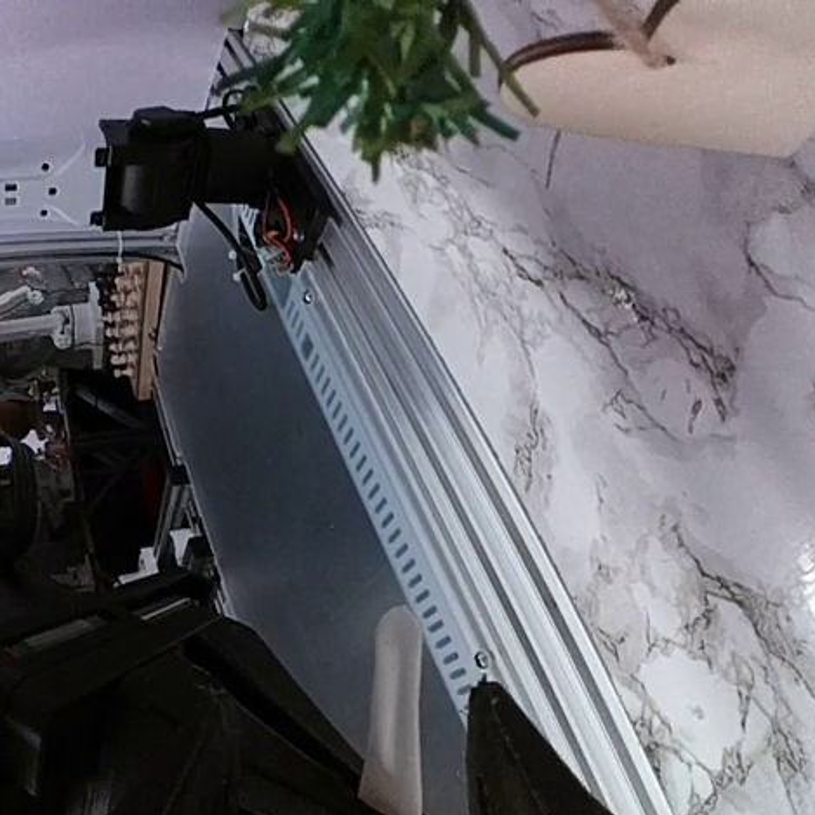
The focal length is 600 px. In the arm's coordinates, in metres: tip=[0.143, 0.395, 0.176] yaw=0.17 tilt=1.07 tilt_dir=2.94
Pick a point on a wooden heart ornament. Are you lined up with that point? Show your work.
Wooden heart ornament: at (756, 70)
Spot straight below the gripper: (747, 525)
Error right in the image ≈ 0.040 m
Error up in the image ≈ 0.113 m
Image right, in the arm's axes = (cos(yaw), sin(yaw)) = (cos(0.17), sin(0.17)) = (0.986, 0.169)
Image up, in the arm's axes = (-sin(yaw), cos(yaw)) = (-0.169, 0.986)
Move = error right × image right + error up × image up = 0.040 × (0.986, 0.169) + 0.113 × (-0.169, 0.986) = (0.020, 0.118) m
New position = tip + move = (0.143, 0.395) + (0.020, 0.118) = (0.163, 0.513) m
Length of the move = √(0.020² + 0.118²) = 0.120 m
Lined up (within 0.02 m)? 0.120 ≥ 0.02, so no
